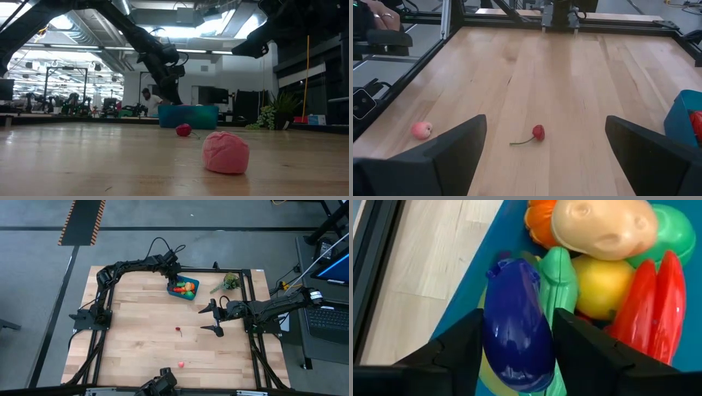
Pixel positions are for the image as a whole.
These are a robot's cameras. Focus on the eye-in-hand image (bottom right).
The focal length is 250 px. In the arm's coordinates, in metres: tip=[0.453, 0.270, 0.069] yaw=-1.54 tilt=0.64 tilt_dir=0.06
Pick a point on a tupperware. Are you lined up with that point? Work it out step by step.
Tupperware: pixel (478, 281)
Where the gripper would land if lowered straight down: (519, 319)
Gap right in the image ≈ -0.018 m
Gap up in the image ≈ 0.020 m
Image right, in the arm's axes = (cos(yaw), sin(yaw)) = (cos(-1.54), sin(-1.54)) = (0.031, -1.000)
Image up, in the arm's axes = (-sin(yaw), cos(yaw)) = (1.000, 0.031)
Move = gap right * image right + gap up * image up = -0.018 * (0.031, -1.000) + 0.020 * (1.000, 0.031) = (0.019, 0.019) m
New position = tip + move = (0.453, 0.270) + (0.019, 0.019) = (0.472, 0.289) m
Distance to move = sqrt(0.019^2 + 0.019^2) = 0.027 m
Lined up (within 0.02 m)? 0.027 >= 0.02, so no
